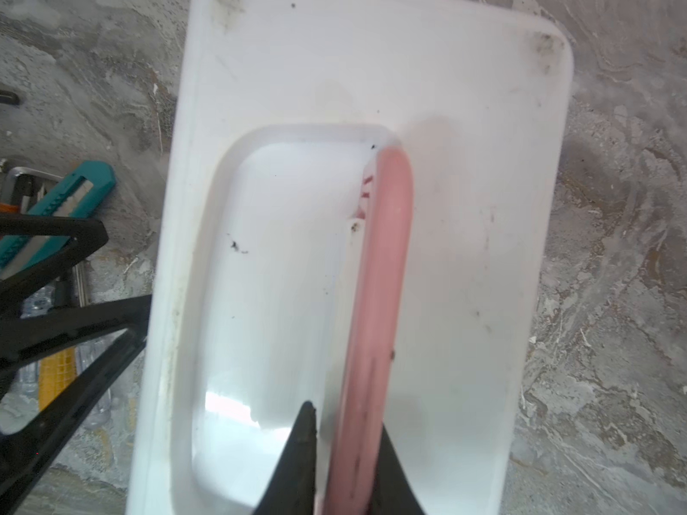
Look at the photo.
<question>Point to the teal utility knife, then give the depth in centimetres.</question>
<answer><93, 199>, 20 cm</answer>
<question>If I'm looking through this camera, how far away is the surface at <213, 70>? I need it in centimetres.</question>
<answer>~9 cm</answer>
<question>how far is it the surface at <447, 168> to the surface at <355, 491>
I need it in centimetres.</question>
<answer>~9 cm</answer>
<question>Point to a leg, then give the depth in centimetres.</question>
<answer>leg not found</answer>
